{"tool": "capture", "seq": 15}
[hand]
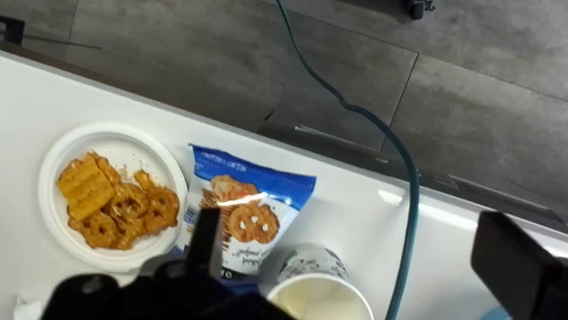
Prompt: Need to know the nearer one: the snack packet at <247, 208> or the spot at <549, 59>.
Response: Of the snack packet at <247, 208> and the spot at <549, 59>, the lower depth value goes to the snack packet at <247, 208>.

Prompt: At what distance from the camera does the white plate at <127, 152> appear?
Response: Measured from the camera, the white plate at <127, 152> is 0.47 m away.

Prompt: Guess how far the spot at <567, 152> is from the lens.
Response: The camera is separated from the spot at <567, 152> by 1.40 m.

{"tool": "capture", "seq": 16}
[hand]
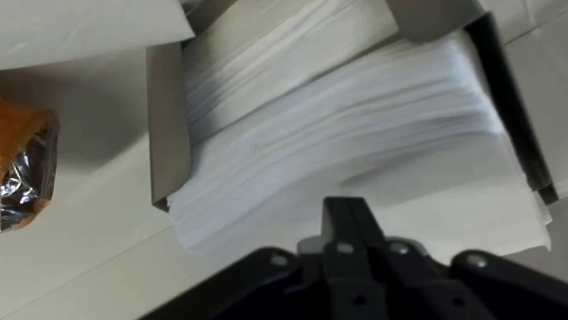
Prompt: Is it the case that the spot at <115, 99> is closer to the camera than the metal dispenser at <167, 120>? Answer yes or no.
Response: no

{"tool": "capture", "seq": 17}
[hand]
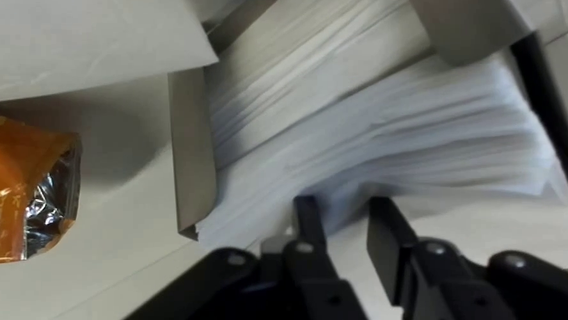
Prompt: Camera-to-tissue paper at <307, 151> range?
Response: The tissue paper at <307, 151> appears at a camera distance of 0.17 m.

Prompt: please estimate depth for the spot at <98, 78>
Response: The range from the camera to the spot at <98, 78> is 0.17 m.

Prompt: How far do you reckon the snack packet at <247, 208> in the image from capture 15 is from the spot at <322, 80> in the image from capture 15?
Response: The distance of the snack packet at <247, 208> in the image from capture 15 from the spot at <322, 80> in the image from capture 15 is about 0.96 m.

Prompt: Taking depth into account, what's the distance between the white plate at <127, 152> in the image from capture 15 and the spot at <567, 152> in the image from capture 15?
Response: Straight-line distance, the white plate at <127, 152> in the image from capture 15 to the spot at <567, 152> in the image from capture 15: 1.35 m.

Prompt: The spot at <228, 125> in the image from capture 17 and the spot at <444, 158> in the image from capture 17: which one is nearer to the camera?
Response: Looking at the spot at <228, 125> in the image from capture 17 and the spot at <444, 158> in the image from capture 17, what sits nearer the lens is the spot at <444, 158> in the image from capture 17.

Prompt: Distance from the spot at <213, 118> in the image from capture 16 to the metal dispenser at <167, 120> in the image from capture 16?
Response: A straight line from the metal dispenser at <167, 120> in the image from capture 16 to the spot at <213, 118> in the image from capture 16 would be 0.02 m long.

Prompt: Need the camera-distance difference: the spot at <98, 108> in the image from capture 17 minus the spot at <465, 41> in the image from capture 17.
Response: Measured from the camera, the spot at <98, 108> in the image from capture 17 sits behind the spot at <465, 41> in the image from capture 17 by 0.13 m.

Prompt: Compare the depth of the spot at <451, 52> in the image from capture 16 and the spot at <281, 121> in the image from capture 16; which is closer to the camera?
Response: From the camera's viewpoint, the closer of the spot at <451, 52> in the image from capture 16 and the spot at <281, 121> in the image from capture 16 is the spot at <451, 52> in the image from capture 16.

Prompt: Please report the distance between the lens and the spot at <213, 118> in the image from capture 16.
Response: The range from the camera to the spot at <213, 118> in the image from capture 16 is 0.20 m.

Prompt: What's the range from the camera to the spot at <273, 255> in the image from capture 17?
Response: The distance from the camera to the spot at <273, 255> in the image from capture 17 is 0.13 m.

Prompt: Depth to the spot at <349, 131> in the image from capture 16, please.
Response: Seen from the camera, the spot at <349, 131> in the image from capture 16 lies at a depth of 0.16 m.

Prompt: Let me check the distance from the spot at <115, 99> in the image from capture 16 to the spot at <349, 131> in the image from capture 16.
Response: The vector from the spot at <115, 99> in the image from capture 16 to the spot at <349, 131> in the image from capture 16 has a length of 0.18 m.

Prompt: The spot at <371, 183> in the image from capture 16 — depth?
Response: The image puts the spot at <371, 183> in the image from capture 16 at a depth of 0.17 m.

